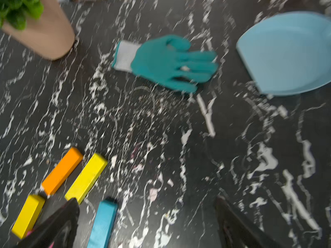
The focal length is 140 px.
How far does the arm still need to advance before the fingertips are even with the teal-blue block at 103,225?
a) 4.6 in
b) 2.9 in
b) 2.9 in
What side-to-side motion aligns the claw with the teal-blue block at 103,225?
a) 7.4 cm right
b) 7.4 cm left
b) 7.4 cm left
